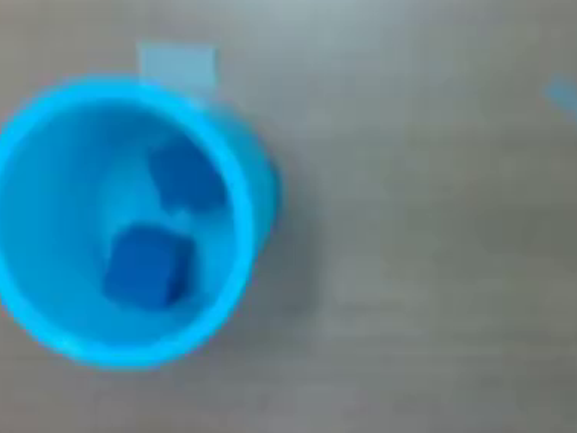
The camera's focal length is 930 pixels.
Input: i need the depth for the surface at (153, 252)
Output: 37.4 cm
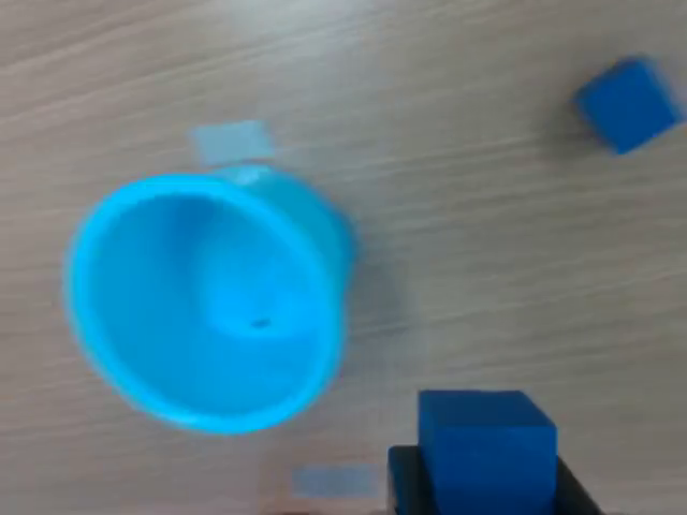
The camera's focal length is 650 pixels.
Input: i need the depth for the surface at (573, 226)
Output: 27.1 cm
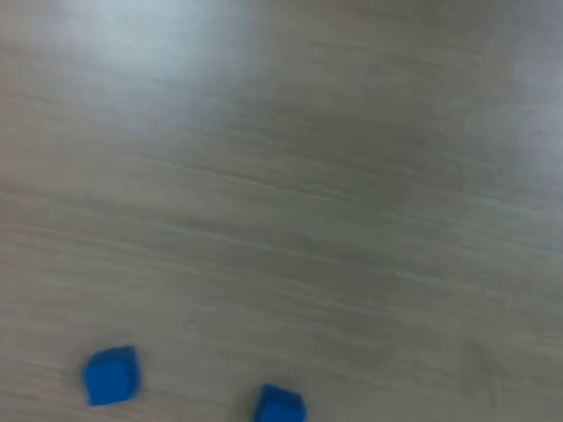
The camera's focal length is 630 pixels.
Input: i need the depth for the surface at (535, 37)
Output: 37.5 cm
